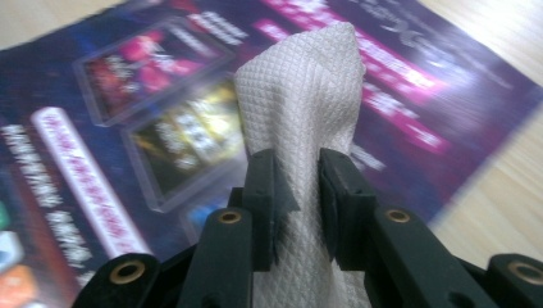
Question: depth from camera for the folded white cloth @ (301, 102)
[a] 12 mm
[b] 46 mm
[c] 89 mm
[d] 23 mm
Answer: c

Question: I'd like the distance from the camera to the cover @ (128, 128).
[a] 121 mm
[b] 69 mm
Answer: a

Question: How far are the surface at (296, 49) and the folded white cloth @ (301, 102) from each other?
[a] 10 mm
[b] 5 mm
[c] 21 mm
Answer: c

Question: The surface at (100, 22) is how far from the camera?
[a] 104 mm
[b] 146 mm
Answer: b

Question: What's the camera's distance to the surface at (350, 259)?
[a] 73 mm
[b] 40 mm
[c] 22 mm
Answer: a

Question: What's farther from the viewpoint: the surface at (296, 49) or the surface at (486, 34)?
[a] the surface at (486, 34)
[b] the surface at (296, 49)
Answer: a

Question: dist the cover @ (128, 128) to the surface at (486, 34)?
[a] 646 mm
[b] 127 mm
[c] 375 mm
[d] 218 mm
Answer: d

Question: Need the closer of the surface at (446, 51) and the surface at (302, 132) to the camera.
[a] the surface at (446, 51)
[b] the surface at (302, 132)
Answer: b

